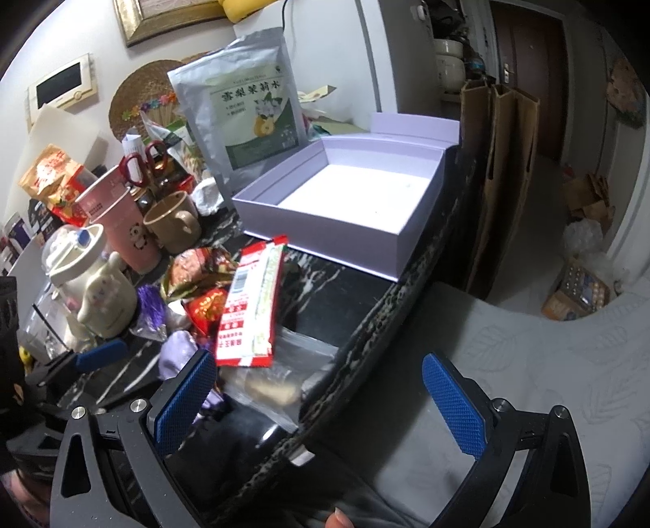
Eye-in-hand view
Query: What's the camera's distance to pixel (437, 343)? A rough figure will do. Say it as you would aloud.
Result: forty-four centimetres
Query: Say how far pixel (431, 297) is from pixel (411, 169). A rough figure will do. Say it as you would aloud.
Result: twenty-nine centimetres
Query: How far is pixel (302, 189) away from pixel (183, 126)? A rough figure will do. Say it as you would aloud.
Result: forty centimetres
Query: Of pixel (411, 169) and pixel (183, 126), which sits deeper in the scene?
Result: pixel (183, 126)
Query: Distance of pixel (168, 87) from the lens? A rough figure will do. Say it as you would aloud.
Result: forty centimetres
